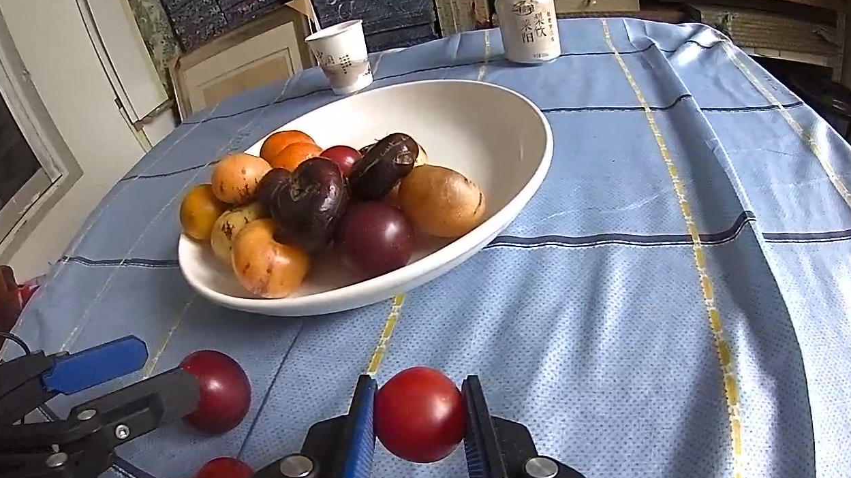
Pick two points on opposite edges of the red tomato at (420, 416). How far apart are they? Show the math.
Actual size ≈ 2.7 cm
Endpoints: (420, 366), (420, 464)
Apparent size = 464 - 366 = 98 px
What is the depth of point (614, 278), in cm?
18.6
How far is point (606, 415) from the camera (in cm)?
14.4
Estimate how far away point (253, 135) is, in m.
0.462
